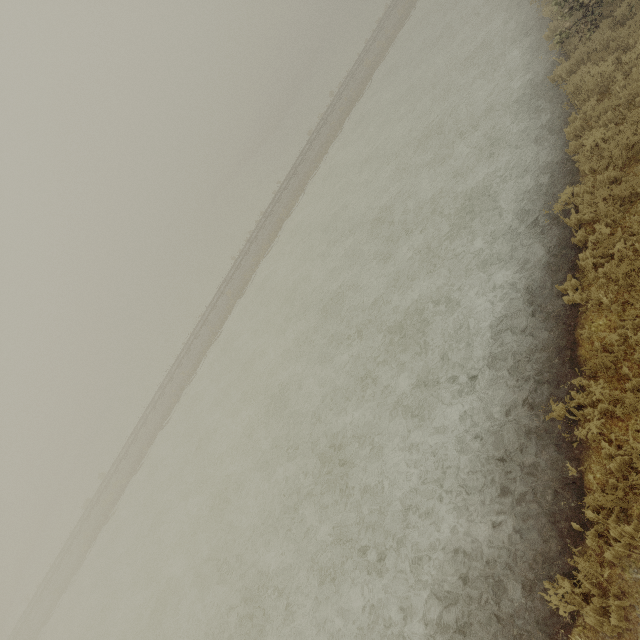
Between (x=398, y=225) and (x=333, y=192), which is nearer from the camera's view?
(x=398, y=225)

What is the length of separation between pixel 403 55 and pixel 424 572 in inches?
1272

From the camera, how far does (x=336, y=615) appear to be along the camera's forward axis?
834 cm

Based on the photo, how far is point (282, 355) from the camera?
1722cm

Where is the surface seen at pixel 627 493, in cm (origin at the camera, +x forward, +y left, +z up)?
(531, -510, -288)

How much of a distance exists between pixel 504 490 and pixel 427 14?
3407cm

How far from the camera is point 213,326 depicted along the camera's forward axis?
26578mm

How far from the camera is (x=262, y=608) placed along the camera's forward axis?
33.7 ft

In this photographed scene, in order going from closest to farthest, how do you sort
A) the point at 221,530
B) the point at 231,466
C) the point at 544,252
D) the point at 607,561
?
the point at 607,561 < the point at 544,252 < the point at 221,530 < the point at 231,466

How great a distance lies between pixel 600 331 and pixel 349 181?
59.4 ft

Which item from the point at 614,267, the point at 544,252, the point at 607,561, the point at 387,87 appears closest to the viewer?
the point at 607,561

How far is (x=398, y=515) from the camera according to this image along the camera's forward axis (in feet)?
27.2

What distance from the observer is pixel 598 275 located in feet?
23.2

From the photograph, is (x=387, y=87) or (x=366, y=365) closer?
(x=366, y=365)

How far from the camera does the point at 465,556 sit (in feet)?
22.0

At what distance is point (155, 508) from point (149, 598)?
5387mm

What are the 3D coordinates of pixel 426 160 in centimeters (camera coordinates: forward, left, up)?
(1545, -514, 770)

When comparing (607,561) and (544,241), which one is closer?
(607,561)

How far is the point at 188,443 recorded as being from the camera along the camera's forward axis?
70.6ft

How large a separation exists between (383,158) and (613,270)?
1538 centimetres
